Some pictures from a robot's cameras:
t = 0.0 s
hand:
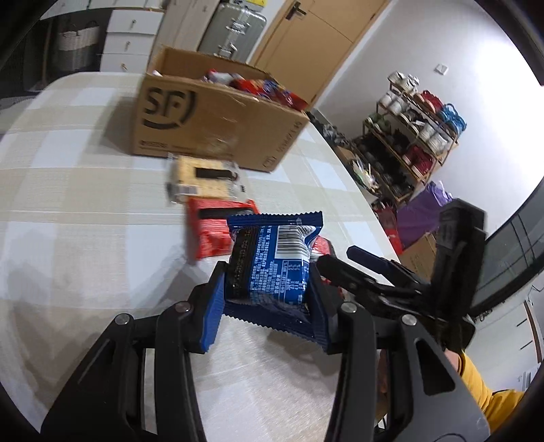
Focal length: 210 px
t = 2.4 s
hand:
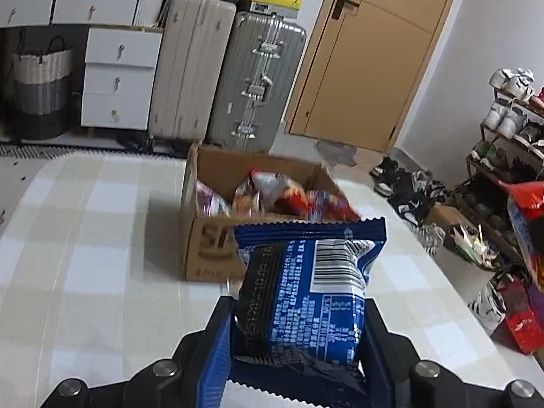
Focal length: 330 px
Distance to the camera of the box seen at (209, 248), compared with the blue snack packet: farther.
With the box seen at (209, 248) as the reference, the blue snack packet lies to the right in the picture.
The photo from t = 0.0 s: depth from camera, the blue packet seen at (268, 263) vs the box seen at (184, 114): closer
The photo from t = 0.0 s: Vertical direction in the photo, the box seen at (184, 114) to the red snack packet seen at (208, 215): down.
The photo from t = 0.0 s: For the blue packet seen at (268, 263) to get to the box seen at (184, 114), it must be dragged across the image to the left.
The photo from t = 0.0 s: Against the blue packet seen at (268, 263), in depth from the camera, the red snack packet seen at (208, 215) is farther.
